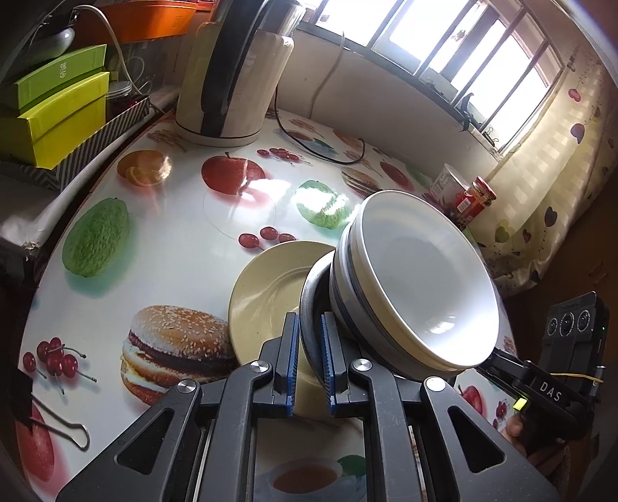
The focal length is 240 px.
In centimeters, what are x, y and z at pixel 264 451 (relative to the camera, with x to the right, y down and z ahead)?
(-3.1, 13.8, 12.8)

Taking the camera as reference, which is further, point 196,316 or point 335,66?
point 335,66

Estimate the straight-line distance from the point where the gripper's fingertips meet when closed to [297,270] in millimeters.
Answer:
71

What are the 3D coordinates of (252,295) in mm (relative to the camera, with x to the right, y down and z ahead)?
(-39, 26, 165)

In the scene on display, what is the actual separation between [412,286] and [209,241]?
0.573 feet

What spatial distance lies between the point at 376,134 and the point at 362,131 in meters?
0.038

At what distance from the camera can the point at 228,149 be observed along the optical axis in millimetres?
296

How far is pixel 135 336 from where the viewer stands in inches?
5.34

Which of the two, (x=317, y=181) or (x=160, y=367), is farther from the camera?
(x=317, y=181)

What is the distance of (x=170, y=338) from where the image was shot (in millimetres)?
148

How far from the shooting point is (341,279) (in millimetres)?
107

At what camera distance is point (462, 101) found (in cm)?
47.2

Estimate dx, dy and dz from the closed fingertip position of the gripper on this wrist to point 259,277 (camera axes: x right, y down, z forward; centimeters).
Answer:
(-3.5, -2.2, 4.4)

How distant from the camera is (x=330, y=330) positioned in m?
0.102

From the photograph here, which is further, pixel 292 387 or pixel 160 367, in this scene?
pixel 160 367

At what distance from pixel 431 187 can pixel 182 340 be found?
2.018ft

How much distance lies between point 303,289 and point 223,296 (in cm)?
8.6

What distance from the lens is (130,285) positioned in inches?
5.99

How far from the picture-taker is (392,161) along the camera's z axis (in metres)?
0.545

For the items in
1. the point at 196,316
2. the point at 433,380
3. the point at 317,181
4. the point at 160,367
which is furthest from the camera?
the point at 317,181

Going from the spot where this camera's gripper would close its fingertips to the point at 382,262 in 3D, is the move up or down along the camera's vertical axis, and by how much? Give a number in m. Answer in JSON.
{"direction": "up", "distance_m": 0.033}

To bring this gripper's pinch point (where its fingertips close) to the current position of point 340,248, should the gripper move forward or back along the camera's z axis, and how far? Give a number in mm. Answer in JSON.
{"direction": "back", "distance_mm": 18}

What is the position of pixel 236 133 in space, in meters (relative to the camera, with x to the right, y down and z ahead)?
(-0.099, -0.177, 0.287)

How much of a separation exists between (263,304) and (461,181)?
57.6cm

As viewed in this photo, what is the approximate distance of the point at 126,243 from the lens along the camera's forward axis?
16.7cm

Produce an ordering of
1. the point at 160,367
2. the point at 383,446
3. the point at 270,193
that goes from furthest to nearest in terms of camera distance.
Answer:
1. the point at 270,193
2. the point at 160,367
3. the point at 383,446

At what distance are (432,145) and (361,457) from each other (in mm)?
706
